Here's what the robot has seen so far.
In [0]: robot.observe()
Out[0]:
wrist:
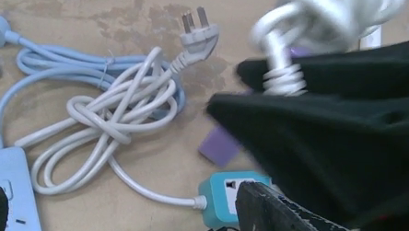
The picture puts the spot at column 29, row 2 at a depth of 0.43 m.
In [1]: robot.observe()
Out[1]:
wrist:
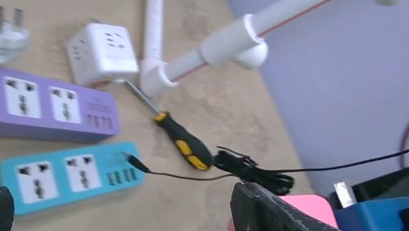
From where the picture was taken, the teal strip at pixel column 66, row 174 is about 0.35 m away.
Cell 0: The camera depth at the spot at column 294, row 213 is 0.12 m.
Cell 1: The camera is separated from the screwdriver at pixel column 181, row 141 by 0.52 m.
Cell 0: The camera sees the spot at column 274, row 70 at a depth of 0.20 m.
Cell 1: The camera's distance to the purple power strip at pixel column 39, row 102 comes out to 0.33 m.
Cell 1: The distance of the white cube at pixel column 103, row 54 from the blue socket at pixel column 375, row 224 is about 0.30 m.
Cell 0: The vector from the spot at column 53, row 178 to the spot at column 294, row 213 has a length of 0.29 m.
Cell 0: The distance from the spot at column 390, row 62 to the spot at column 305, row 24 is 0.04 m.
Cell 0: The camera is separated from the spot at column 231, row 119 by 0.18 m.
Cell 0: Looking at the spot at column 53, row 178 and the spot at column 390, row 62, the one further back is the spot at column 53, row 178.
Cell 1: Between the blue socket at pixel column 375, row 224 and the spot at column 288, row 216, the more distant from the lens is the blue socket at pixel column 375, row 224.
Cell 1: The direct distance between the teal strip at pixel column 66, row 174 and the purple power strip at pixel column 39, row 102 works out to 0.07 m.
